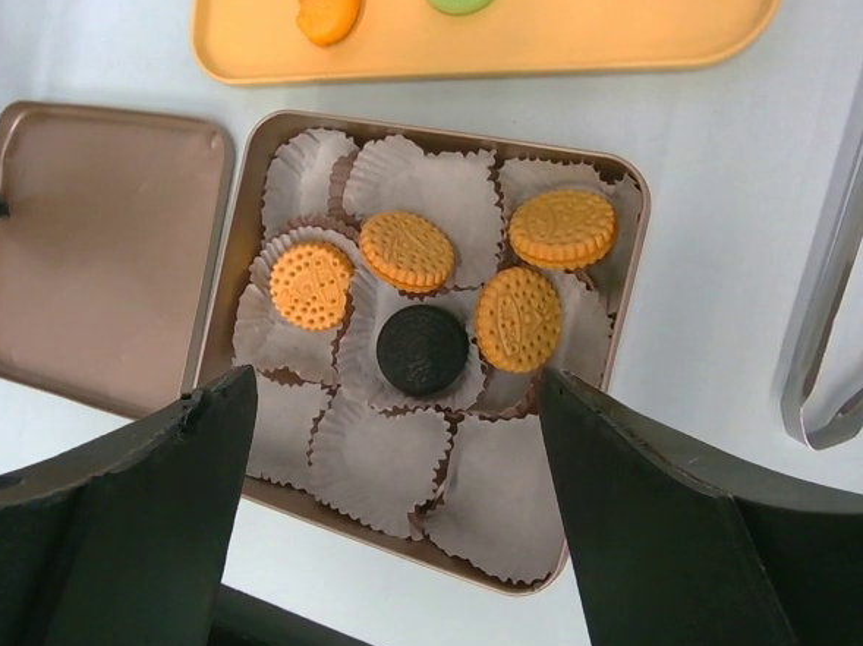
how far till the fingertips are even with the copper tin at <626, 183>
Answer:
10.6 centimeters
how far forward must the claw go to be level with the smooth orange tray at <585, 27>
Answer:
20.6 centimeters
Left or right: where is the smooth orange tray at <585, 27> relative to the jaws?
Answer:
Right
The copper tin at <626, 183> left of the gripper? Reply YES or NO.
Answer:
NO
